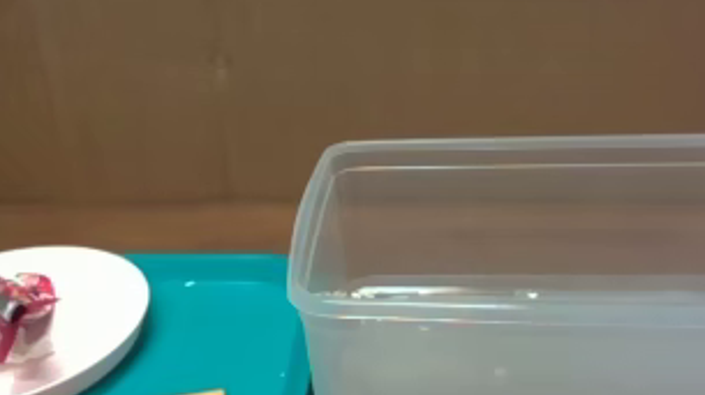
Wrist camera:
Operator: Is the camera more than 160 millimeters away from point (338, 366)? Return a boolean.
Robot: true
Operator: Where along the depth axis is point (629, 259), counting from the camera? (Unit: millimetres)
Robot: about 478 millimeters
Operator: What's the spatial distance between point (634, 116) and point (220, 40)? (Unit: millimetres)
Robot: about 319 millimeters
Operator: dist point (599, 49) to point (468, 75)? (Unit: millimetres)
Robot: about 94 millimeters
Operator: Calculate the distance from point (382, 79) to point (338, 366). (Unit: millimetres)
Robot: about 325 millimeters
